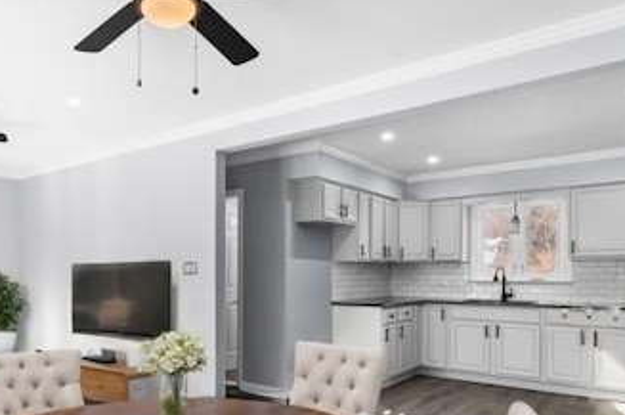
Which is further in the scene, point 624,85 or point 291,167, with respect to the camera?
point 291,167

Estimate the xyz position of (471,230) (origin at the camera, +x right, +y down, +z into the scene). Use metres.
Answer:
(1.93, 0.34, 7.30)

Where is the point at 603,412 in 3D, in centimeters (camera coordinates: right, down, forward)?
(266, 195, 537)

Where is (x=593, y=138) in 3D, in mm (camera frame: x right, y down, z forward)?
(2614, -603, 5855)

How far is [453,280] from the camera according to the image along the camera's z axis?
7.35 meters

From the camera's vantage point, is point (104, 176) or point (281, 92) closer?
point (281, 92)

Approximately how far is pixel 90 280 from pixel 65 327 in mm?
890

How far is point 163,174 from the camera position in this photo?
202 inches

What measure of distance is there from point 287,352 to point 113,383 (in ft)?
5.75

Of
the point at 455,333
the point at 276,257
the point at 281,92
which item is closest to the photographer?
the point at 281,92

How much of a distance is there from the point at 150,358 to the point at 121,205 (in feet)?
13.6

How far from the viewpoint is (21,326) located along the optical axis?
20.9 ft

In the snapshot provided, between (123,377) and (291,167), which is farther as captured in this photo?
(291,167)

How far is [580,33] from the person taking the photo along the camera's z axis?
130 inches

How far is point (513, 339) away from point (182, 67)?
4815 millimetres

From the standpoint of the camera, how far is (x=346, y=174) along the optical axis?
6163 millimetres

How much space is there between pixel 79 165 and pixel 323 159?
2820 mm

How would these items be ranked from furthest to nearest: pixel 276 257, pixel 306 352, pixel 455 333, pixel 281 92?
pixel 455 333, pixel 276 257, pixel 281 92, pixel 306 352

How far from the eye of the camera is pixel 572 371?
6050 mm

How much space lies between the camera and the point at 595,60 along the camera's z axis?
10.7 ft

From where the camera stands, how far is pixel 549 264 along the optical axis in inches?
270

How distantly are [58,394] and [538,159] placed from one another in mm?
5886

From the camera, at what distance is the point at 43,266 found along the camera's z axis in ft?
20.4
